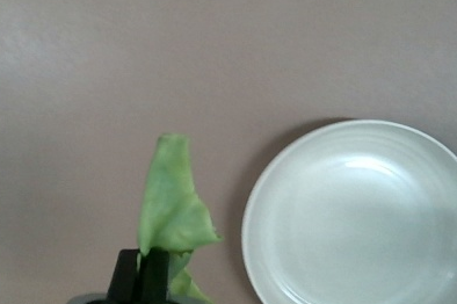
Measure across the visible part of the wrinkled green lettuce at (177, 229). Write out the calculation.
Actual size ≈ 2.9 cm
Edges: (138, 229), (214, 229)
Apparent size = 214 − 138 = 76 px
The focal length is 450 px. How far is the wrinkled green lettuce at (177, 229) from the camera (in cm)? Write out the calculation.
Depth = focal length × actual size / apparent size = 450 × 2.9 / 76 = 17.2 cm
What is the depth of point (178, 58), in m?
0.391
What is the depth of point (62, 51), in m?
0.397
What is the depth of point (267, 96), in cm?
38.9
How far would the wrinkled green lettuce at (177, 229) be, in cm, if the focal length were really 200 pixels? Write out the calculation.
Depth = focal length × actual size / apparent size = 200 × 2.9 / 76 = 7.6 cm
